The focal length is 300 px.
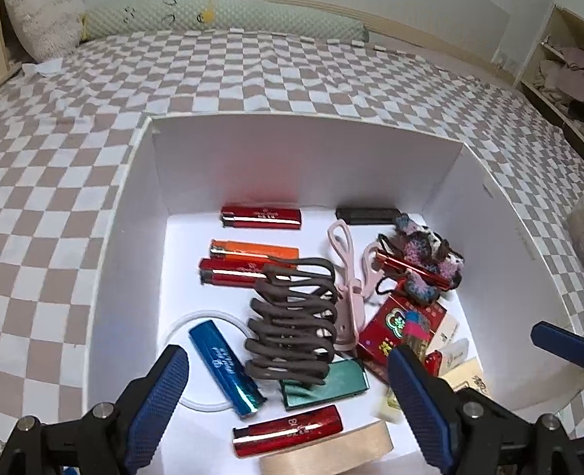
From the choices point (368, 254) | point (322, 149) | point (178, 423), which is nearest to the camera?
point (178, 423)

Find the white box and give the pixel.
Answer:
[127,237]

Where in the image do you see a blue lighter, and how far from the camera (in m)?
(225, 369), 0.196 m

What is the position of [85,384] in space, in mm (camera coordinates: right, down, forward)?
(-84, 57, 88)

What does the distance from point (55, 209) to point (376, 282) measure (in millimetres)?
361

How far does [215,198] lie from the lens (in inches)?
11.33

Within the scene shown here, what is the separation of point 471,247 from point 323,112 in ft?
1.035

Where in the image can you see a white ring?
(189, 318)

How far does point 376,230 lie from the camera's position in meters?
0.323

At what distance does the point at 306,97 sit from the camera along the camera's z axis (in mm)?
485

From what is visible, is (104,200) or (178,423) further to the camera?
(104,200)

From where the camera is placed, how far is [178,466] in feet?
0.511

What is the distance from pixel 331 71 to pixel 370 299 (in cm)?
55.8

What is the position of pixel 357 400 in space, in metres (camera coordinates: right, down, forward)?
(0.053, 0.127, 0.208)

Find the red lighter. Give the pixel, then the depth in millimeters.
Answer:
(288, 431), 177 millimeters

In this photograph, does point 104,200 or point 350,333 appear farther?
point 104,200

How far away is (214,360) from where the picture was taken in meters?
0.201

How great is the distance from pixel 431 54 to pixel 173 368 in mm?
1255

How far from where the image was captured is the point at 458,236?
0.292 m

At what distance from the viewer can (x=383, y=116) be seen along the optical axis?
0.499 metres

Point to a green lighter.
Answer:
[327, 384]

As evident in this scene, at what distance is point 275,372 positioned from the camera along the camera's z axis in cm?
17.9
